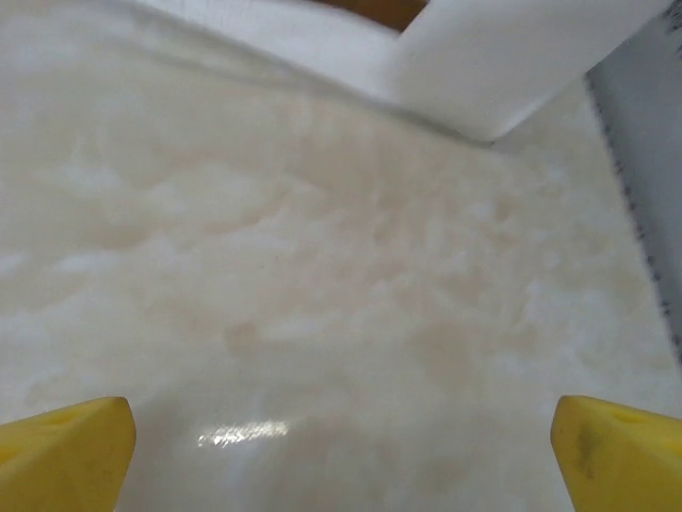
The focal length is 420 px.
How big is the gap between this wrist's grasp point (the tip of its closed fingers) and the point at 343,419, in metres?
0.06

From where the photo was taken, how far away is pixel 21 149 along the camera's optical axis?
0.13m

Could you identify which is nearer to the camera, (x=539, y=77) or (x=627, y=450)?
(x=627, y=450)

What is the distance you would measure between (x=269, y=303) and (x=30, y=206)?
0.08m

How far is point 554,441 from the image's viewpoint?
0.311 ft

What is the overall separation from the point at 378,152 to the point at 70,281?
13.5 cm

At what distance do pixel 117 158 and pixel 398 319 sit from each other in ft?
0.39

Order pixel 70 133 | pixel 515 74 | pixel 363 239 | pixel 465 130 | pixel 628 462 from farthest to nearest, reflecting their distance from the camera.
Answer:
1. pixel 465 130
2. pixel 515 74
3. pixel 363 239
4. pixel 70 133
5. pixel 628 462

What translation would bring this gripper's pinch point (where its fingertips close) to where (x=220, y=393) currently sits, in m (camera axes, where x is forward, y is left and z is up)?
(0.039, 0.039, -0.007)

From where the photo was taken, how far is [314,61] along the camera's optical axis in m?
0.20

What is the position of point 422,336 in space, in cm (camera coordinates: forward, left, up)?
(17.2, -3.3, -3.1)

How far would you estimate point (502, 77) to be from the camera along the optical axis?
0.20 m

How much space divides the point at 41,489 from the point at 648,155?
40.2 centimetres

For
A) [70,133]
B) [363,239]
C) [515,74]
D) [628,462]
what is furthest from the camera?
[515,74]

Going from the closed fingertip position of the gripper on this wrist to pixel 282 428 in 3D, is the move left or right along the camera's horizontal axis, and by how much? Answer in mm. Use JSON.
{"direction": "left", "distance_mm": 20}

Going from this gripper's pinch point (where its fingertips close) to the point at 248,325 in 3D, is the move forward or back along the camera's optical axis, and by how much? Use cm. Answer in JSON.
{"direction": "forward", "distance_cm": 5.1}

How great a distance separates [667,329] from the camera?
0.810 feet

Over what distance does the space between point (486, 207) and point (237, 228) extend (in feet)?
0.43

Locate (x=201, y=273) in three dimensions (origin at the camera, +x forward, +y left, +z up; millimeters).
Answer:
(143, 48, -4)

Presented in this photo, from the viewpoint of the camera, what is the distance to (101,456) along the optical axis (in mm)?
79

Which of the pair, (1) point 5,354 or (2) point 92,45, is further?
(2) point 92,45

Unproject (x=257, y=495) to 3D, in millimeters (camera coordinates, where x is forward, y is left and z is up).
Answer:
(127, 26, -72)

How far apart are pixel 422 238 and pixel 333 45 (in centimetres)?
10.1

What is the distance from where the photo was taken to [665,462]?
0.07 meters

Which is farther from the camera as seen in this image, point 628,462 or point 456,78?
point 456,78

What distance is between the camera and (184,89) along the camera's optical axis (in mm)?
166

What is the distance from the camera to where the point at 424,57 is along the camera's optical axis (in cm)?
19.5
